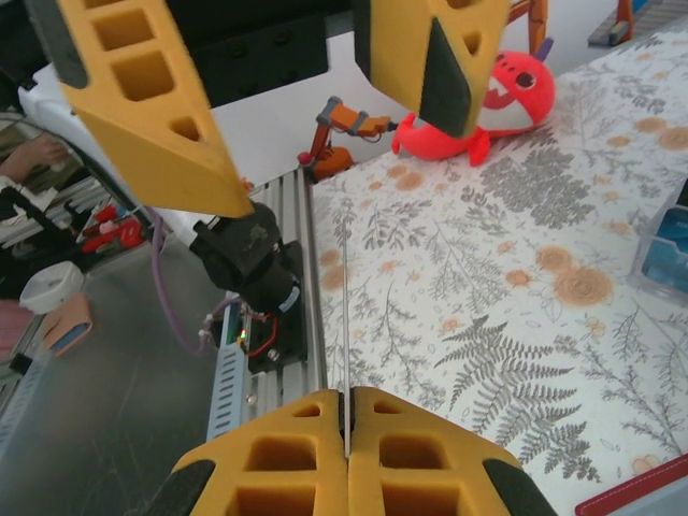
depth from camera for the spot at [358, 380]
It's about 0.411m away.
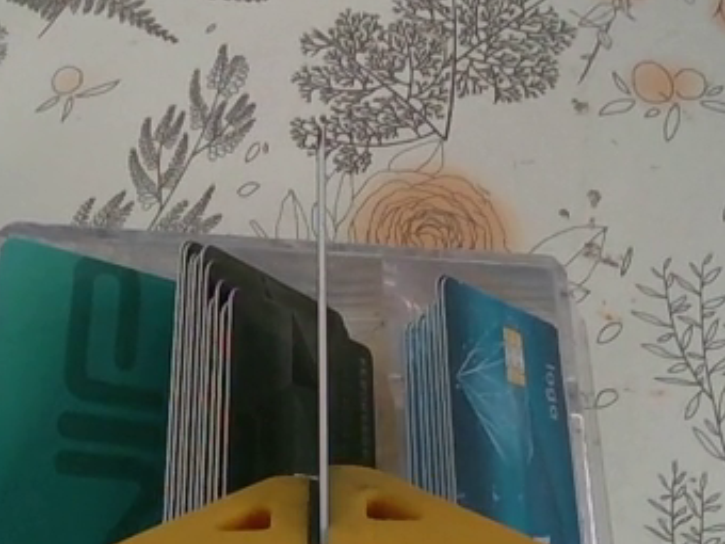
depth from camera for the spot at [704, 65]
It's about 0.231m away.
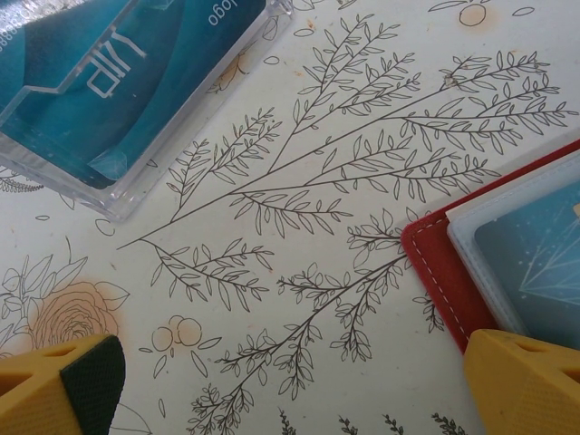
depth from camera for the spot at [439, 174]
It's about 0.109m away.
